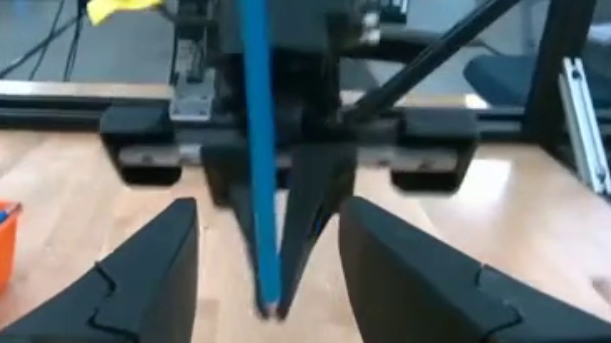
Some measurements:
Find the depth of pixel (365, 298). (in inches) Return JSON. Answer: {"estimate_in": 3.8}
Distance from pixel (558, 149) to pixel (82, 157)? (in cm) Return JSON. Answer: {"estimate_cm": 53.6}
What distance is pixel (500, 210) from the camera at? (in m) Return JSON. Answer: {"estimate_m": 0.535}
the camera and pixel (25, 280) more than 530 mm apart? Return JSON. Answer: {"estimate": false}
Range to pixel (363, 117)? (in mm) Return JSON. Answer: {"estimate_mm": 647}
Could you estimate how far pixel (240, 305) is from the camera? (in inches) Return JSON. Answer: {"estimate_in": 15.0}
